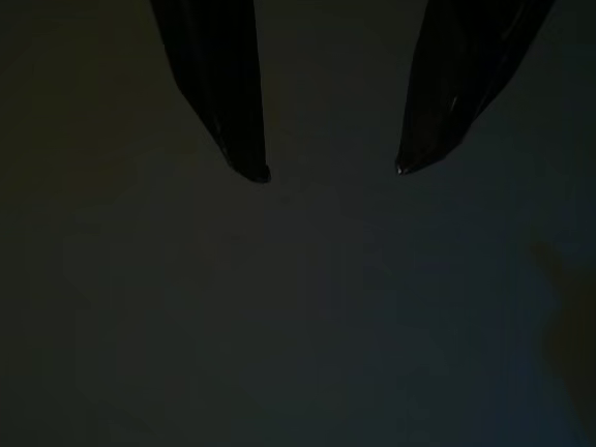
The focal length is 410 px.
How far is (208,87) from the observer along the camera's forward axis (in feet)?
0.230

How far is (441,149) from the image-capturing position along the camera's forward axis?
8.6cm

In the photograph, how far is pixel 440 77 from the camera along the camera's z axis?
79mm

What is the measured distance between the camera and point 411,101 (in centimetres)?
9.7

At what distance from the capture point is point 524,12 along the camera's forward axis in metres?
0.062

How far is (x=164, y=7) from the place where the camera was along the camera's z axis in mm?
62
